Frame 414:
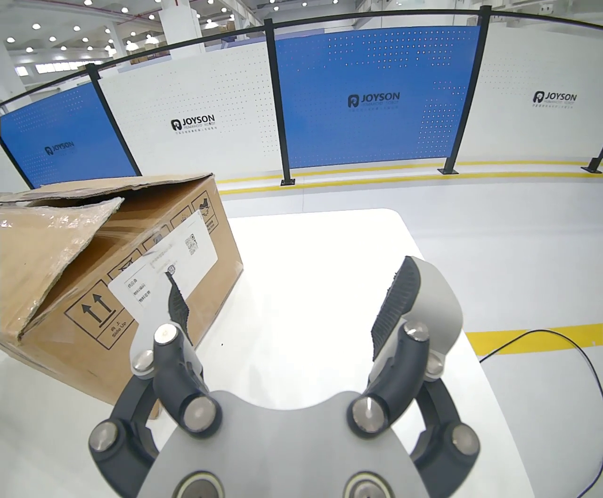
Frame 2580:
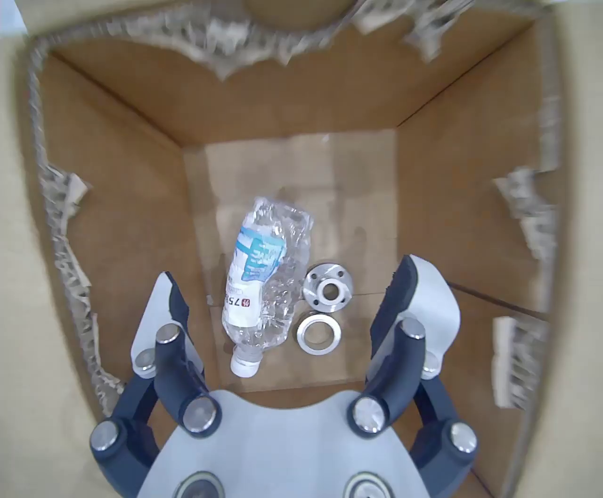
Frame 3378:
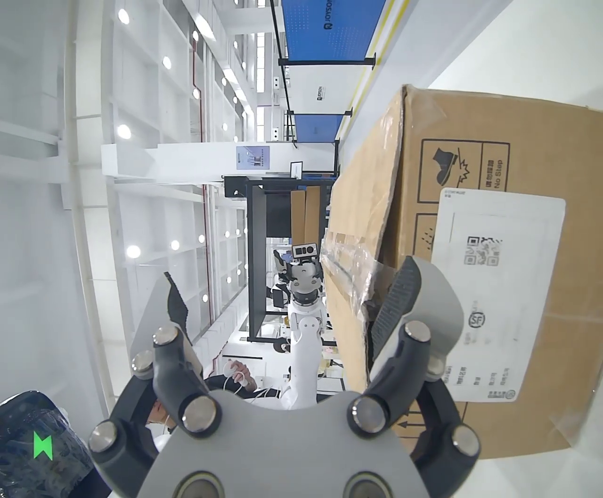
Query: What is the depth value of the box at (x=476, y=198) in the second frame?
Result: 0.14 meters
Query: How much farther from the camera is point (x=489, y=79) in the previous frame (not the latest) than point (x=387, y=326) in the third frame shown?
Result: 0.04 meters
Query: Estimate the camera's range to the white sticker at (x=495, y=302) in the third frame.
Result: 0.13 meters
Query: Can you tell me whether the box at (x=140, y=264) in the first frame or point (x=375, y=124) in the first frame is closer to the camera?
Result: the box at (x=140, y=264) in the first frame
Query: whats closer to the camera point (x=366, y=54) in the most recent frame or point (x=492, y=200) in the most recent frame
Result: point (x=492, y=200) in the most recent frame
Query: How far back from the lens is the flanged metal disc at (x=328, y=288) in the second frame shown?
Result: 0.26 meters
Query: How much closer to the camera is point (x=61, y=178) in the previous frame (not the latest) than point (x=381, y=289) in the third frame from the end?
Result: 0.22 meters
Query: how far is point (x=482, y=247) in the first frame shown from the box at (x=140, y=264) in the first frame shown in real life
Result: 1.65 meters
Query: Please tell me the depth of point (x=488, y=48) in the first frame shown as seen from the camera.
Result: 1.47 meters
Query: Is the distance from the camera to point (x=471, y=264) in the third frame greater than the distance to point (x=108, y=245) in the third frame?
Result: no
